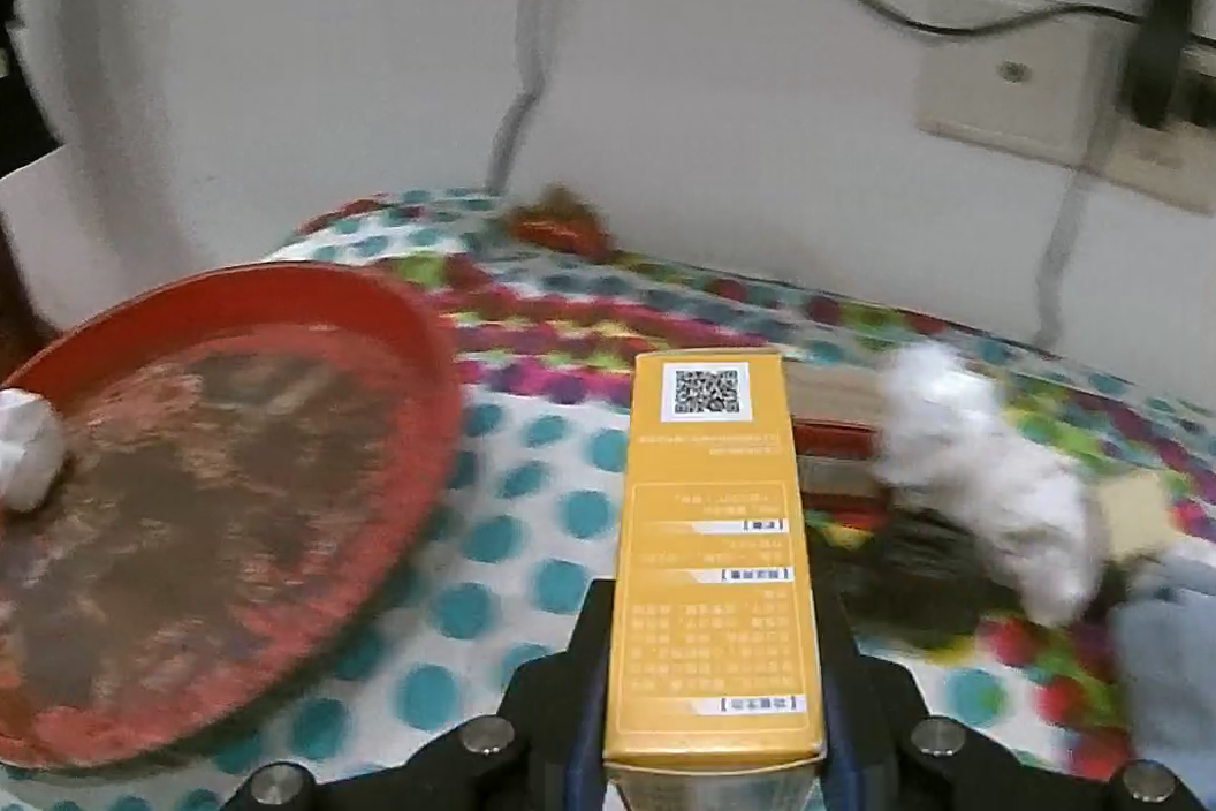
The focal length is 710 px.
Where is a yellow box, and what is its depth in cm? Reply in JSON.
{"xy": [712, 673], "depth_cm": 9.2}
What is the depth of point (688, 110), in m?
0.399
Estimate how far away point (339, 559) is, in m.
0.248
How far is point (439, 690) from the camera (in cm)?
21.0
